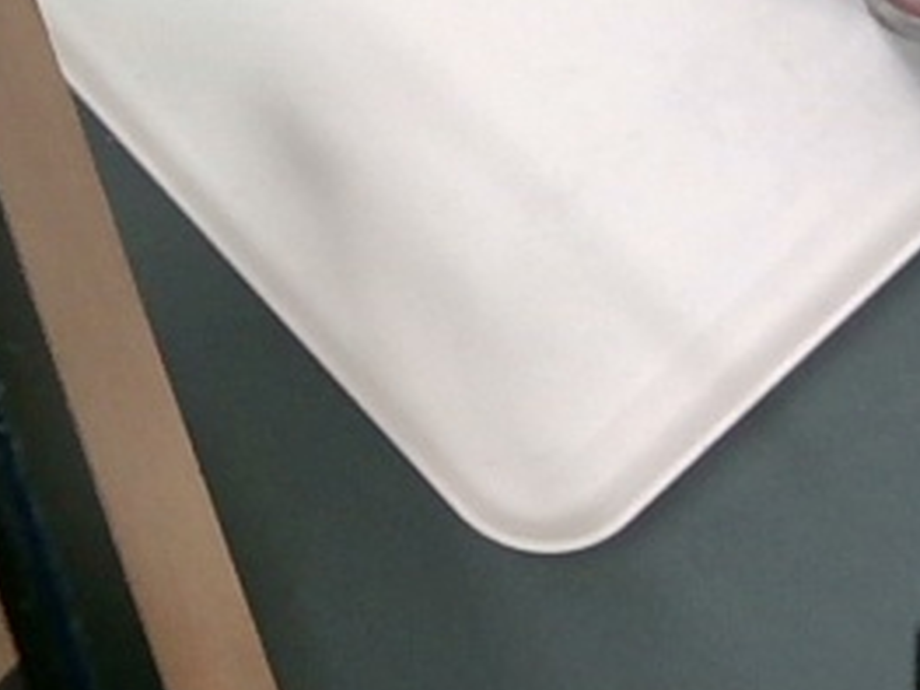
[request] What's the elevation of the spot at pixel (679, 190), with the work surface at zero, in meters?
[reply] about 0.00 m
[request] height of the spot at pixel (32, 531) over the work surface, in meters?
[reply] about 0.28 m
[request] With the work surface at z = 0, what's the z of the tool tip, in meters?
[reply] about 0.24 m
